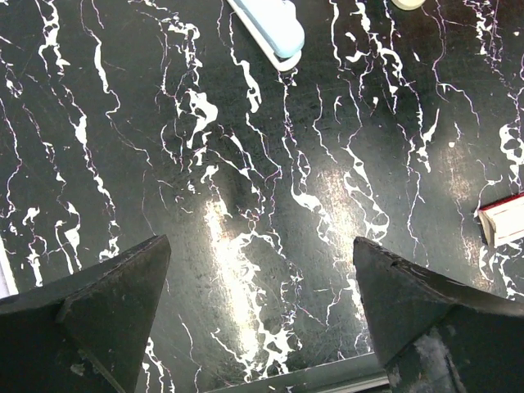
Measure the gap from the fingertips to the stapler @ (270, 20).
0.208 m
